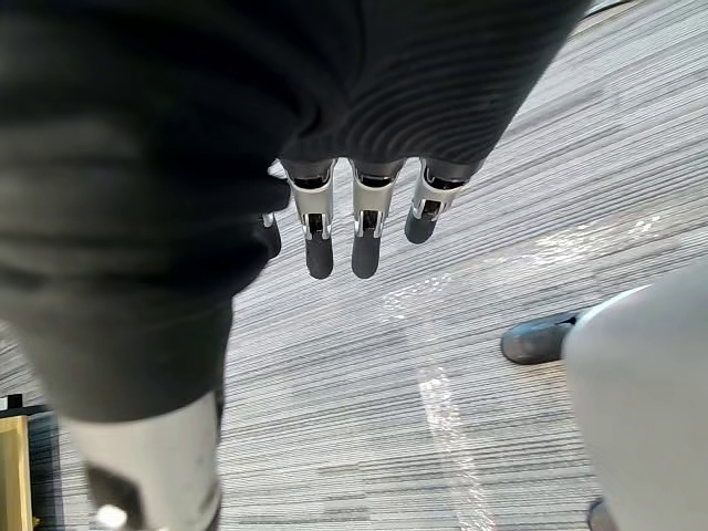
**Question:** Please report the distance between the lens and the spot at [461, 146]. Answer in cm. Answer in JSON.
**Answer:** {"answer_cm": 7.7}

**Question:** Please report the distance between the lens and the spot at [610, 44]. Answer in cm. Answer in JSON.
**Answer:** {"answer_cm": 49.8}

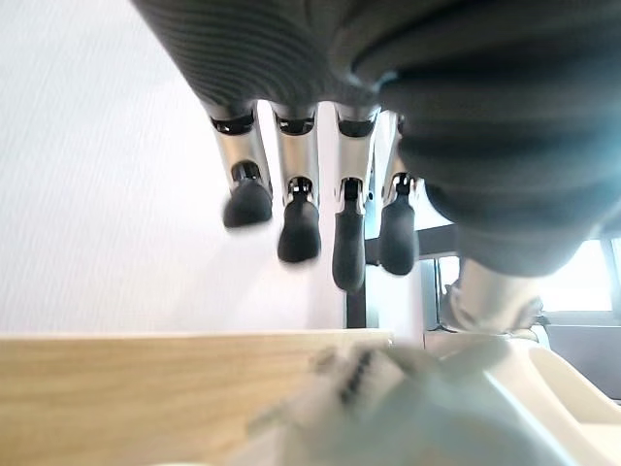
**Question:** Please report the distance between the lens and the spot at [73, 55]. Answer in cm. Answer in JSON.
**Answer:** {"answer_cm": 12.8}

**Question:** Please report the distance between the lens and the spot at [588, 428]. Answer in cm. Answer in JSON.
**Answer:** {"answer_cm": 12.0}

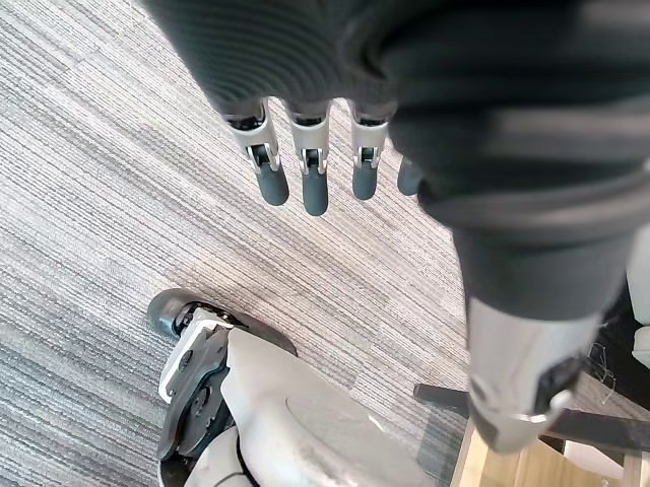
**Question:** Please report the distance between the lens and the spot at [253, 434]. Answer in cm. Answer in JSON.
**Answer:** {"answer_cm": 8.6}

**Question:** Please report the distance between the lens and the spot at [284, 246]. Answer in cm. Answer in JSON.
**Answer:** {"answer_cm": 46.3}

